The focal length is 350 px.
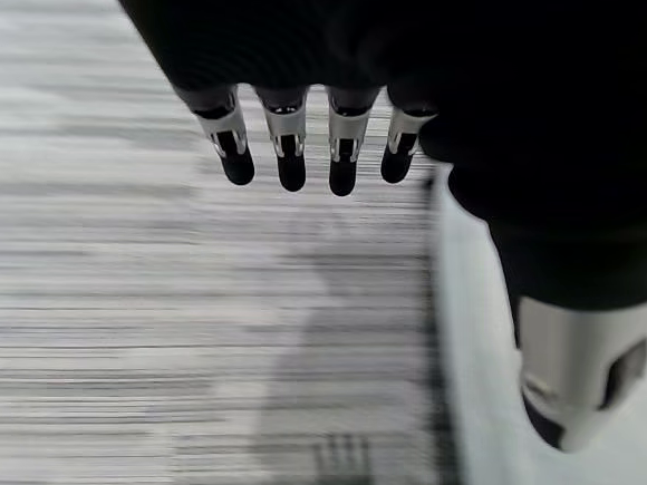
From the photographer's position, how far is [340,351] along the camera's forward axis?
591 millimetres

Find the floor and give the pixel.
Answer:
(143, 311)

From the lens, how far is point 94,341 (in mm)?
597

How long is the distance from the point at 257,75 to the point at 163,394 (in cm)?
61.8

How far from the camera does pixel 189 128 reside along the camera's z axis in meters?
0.741

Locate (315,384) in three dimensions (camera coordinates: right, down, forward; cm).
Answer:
(-1.4, 23.7, 57.2)

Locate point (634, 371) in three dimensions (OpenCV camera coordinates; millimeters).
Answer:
(68, 28, 72)

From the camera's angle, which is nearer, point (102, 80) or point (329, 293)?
point (329, 293)

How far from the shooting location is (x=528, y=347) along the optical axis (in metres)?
0.081

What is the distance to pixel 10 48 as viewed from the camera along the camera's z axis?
0.816 meters

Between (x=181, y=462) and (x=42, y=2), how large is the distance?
1046mm

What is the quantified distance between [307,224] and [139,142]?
0.376m

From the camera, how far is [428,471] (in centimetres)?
52.8

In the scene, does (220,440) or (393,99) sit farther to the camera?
(220,440)

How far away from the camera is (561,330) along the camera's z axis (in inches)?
2.79

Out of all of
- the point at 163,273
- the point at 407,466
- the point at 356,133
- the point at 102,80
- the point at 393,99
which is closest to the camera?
the point at 393,99

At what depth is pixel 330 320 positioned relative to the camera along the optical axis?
609 millimetres

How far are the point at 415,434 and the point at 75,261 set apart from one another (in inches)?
25.97
